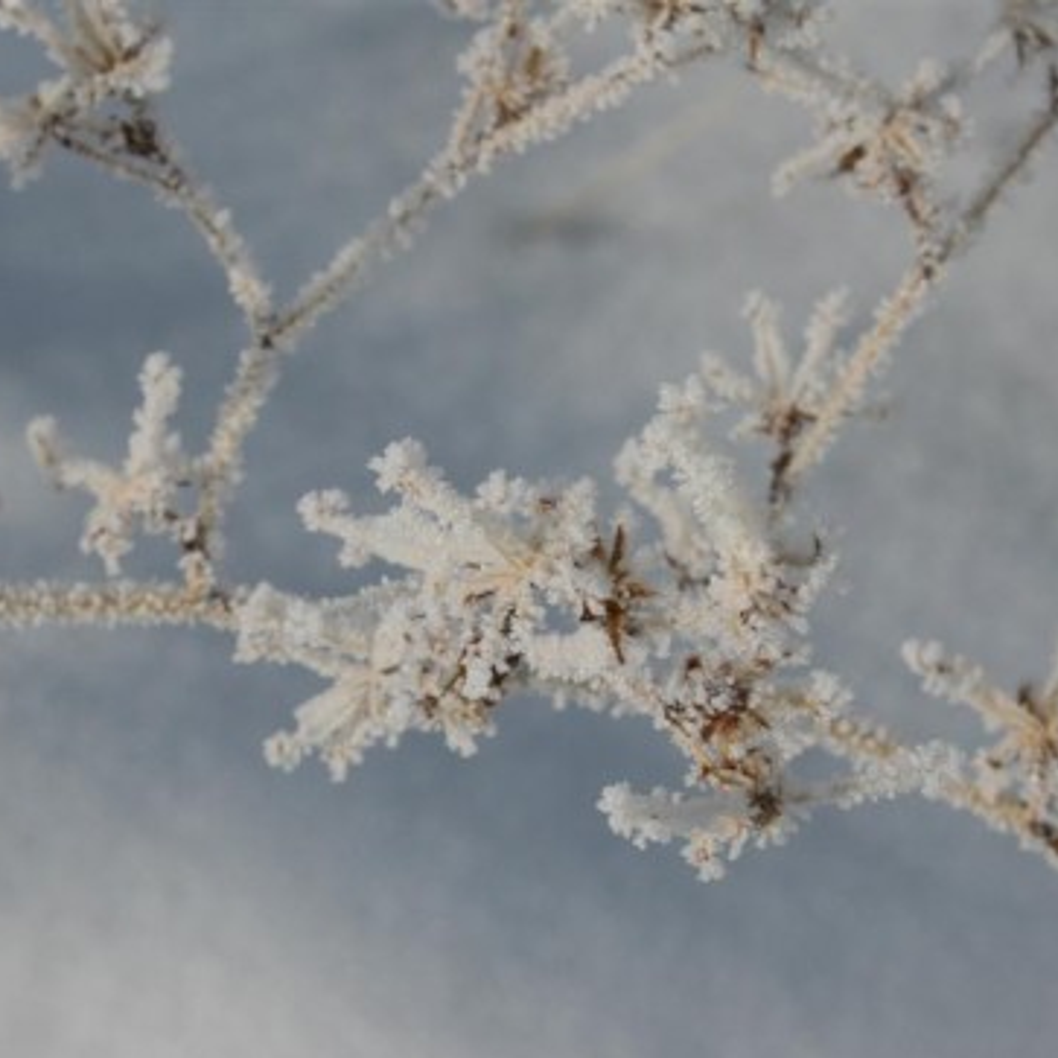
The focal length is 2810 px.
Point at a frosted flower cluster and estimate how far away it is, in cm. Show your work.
Pixel: (593, 613)
Edge pixels: (237, 625), (814, 596)
Size in the image = sqrt((814 - 237)^2 + (625 - 596)^2) = 578 px
Physical size ≈ 3.6 cm
Distance = focal length * physical size / size in the image = 2810 * 3.6 / 578 = 17.5 cm
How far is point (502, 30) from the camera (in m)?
0.21
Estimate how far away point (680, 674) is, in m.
0.17
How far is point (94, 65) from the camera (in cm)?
19.7
